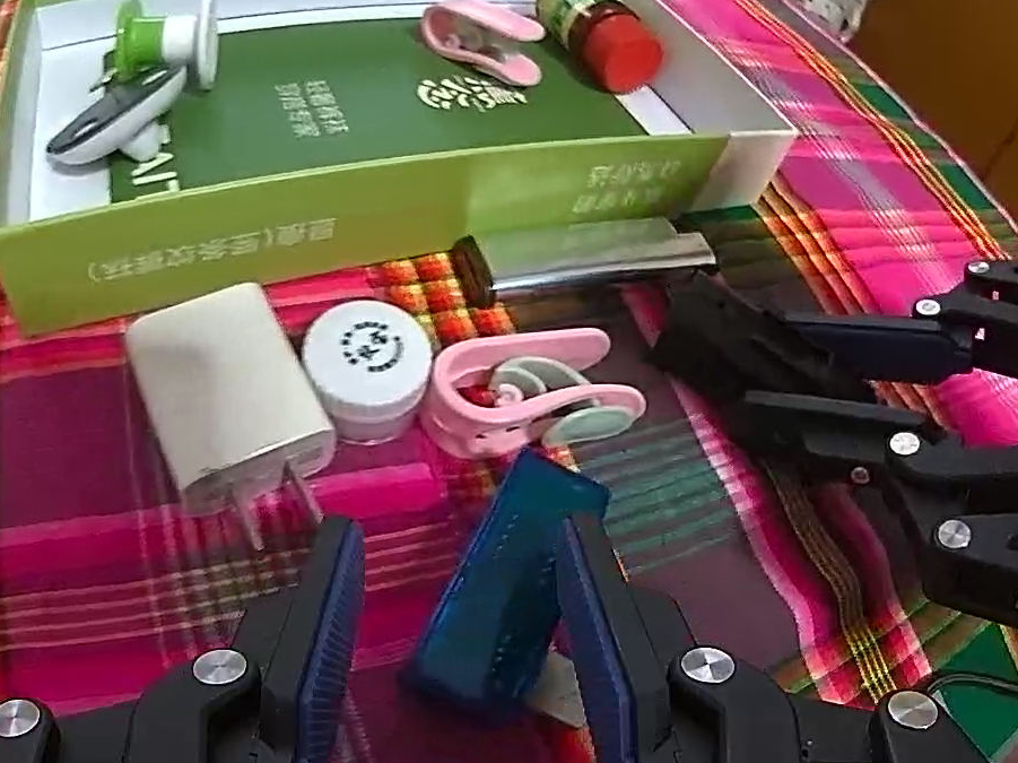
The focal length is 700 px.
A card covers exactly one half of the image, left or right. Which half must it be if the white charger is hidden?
Left
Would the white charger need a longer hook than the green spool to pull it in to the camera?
No
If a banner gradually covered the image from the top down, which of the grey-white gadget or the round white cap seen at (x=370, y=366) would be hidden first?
The grey-white gadget
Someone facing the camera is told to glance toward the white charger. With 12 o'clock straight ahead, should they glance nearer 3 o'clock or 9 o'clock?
3 o'clock
